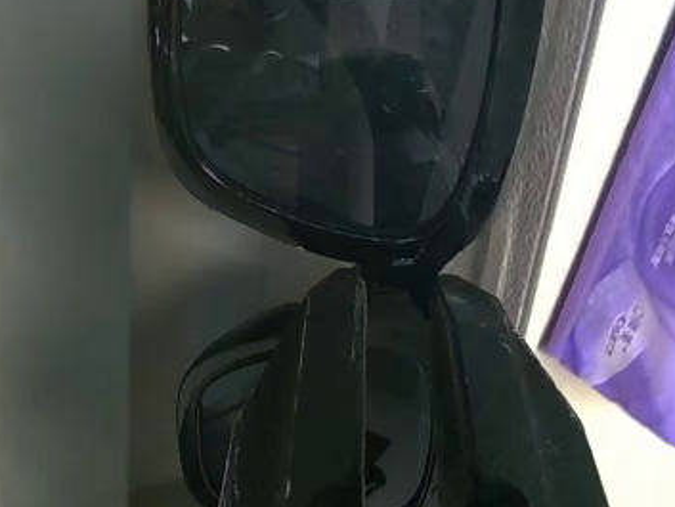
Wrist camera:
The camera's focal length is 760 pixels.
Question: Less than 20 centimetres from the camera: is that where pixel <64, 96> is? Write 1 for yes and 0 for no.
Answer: 1

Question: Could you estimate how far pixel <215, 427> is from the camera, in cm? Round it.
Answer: ~13 centimetres.

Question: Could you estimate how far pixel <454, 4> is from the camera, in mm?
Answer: ~104 millimetres.

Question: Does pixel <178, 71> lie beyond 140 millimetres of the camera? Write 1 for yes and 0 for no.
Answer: 0

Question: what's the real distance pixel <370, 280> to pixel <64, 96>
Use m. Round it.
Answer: ~0.05 metres.

